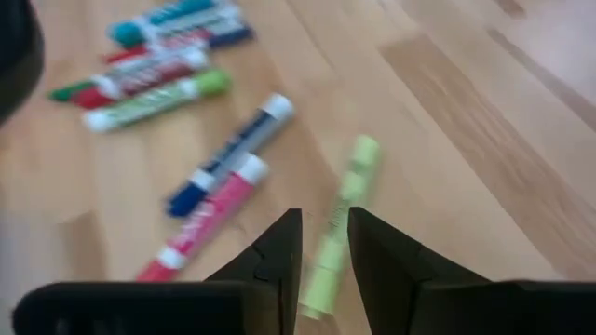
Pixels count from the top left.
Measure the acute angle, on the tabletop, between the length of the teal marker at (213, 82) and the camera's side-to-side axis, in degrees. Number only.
19

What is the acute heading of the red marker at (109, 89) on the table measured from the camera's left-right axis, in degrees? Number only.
17

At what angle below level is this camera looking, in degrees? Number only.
64

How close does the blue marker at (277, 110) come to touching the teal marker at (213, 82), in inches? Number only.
2

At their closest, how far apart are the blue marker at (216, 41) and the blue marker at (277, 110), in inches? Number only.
4

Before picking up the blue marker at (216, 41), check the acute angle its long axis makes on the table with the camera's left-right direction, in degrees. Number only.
14

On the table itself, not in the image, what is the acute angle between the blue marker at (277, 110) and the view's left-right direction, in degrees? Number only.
49

